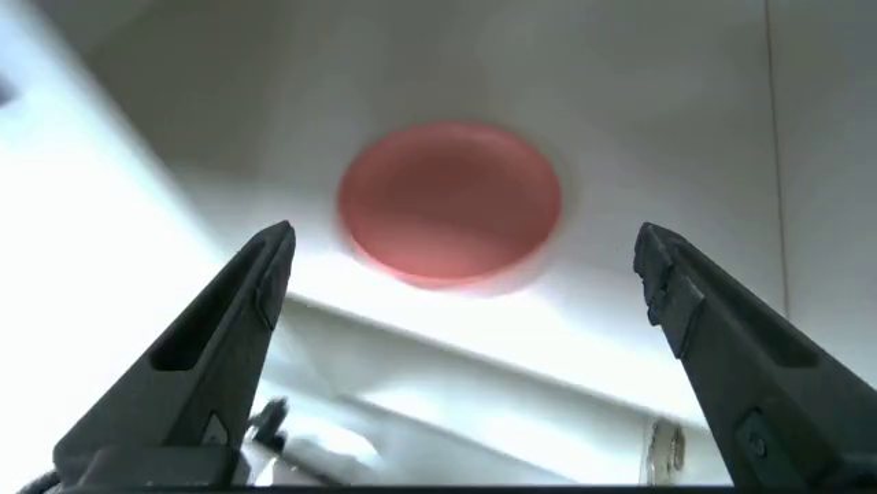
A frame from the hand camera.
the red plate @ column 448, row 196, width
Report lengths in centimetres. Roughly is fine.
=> around 16 cm
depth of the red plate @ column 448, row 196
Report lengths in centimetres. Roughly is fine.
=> around 33 cm
